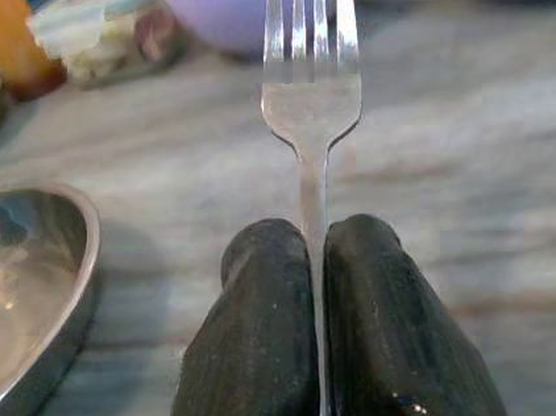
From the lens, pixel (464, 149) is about 20.0 centimeters away.
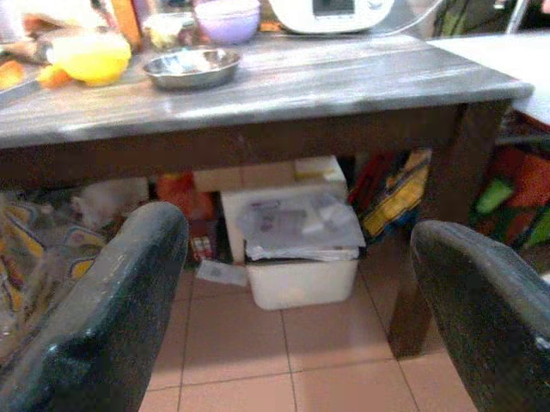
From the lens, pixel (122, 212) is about 114.4 centimeters away.
